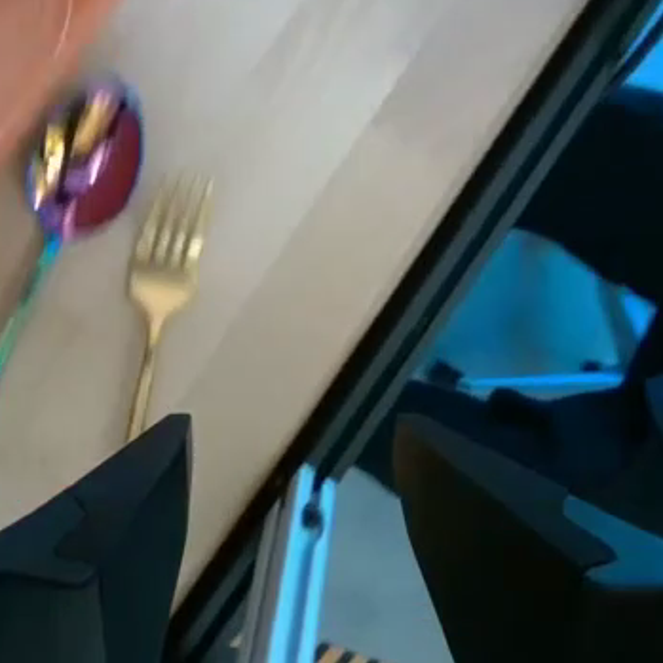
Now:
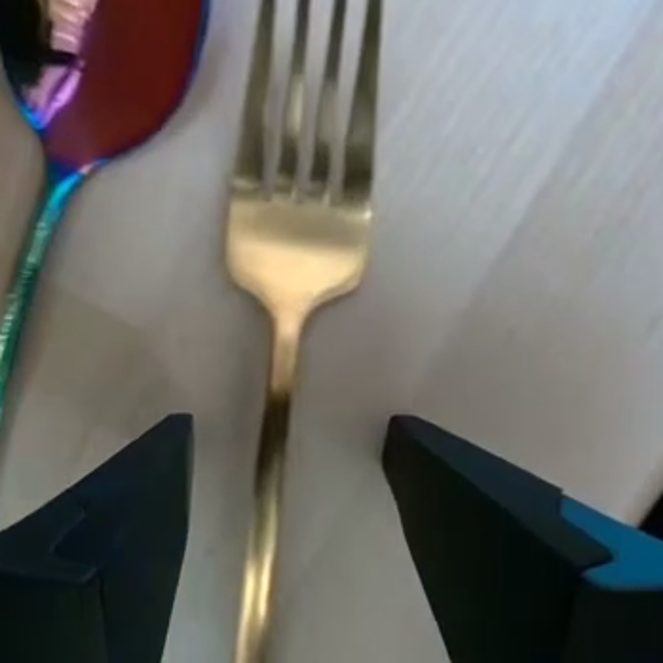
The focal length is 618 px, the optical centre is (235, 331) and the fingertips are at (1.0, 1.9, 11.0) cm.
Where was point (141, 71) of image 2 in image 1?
[99, 198]
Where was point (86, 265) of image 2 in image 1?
[60, 287]
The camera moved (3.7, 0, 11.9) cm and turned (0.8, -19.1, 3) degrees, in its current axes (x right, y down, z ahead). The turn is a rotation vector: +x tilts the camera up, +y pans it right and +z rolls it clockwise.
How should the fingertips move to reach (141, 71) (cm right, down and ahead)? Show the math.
Same point in image 1: (99, 198)
Lens distortion: small
Without the rotation = (99, 198) rotated by (-0.8, 19.1, -3) degrees = (301, 211)
Shift in x = 301 − 141 = 160 px
Pixels from centre = 301 − 235 = 66 px
Depth = (focal length × move right − pixels from centre × move ahead) ÷ shift = (618 × 3.7 − 66 × 11.9) ÷ 160 = (2286.6 − 785.4) ÷ 160 = 1501.2 ÷ 160 = 9.4 cm
Right of the camera = (x − centre x) × depth ÷ focal length = (141 − 235) × 9.4 ÷ 618 = -1.4 cm
Down from the camera = (y − centre y) × depth ÷ focal length = (71 − 331) × 9.4 ÷ 618 = -4.0 cm
Offset = (right, down, depth) − fingertips = (-1.4, -4.0, 9.4) − (1.0, 1.9, 11.0) = (-2.4, -5.9, -1.6) cm
Between the fingers? no
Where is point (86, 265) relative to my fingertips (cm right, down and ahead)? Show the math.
Same point in image 1: (60, 287)
Lens distortion: small
Without the rotation = (60, 287) rotated by (-0.8, 19.1, -3) degrees = (269, 301)
Shift in x = 269 − 86 = 183 px
Pixels from centre = 269 − 235 = 34 px
Depth = (focal length × move right − pixels from centre × move ahead) ÷ shift = (618 × 3.7 − 34 × 11.9) ÷ 183 = (2286.6 − 404.6) ÷ 183 = 1882 ÷ 183 = 10.3 cm
Right of the camera = (x − centre x) × depth ÷ focal length = (86 − 235) × 10.3 ÷ 618 = -2.5 cm
Down from the camera = (y − centre y) × depth ÷ focal length = (265 − 331) × 10.3 ÷ 618 = -1.1 cm
Offset = (right, down, depth) − fingertips = (-2.5, -1.1, 10.3) − (1.0, 1.9, 11.0) = (-3.5, -3.0, -0.7) cm
Between the fingers? no
